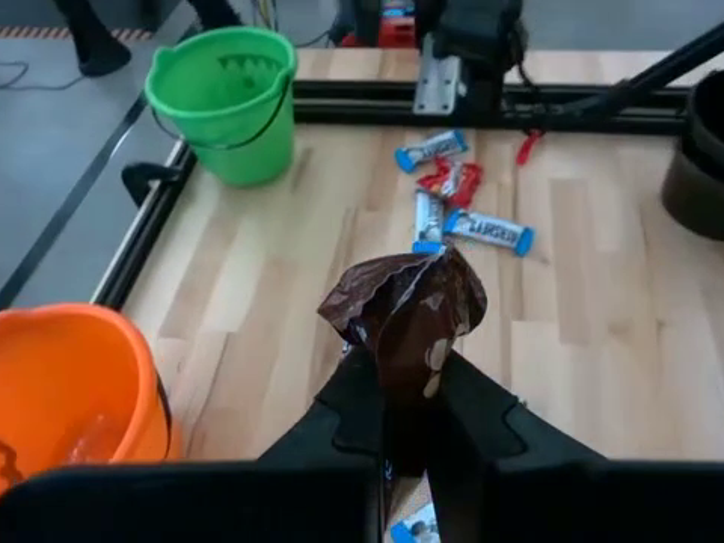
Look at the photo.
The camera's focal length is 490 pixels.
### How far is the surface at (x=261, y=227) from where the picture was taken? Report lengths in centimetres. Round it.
57

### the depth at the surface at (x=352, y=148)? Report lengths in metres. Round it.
0.63

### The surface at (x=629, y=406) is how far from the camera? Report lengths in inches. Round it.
16

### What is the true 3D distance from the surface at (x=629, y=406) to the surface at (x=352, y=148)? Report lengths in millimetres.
425

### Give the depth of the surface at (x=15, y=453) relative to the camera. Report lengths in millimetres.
381

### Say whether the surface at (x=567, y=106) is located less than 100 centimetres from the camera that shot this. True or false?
true

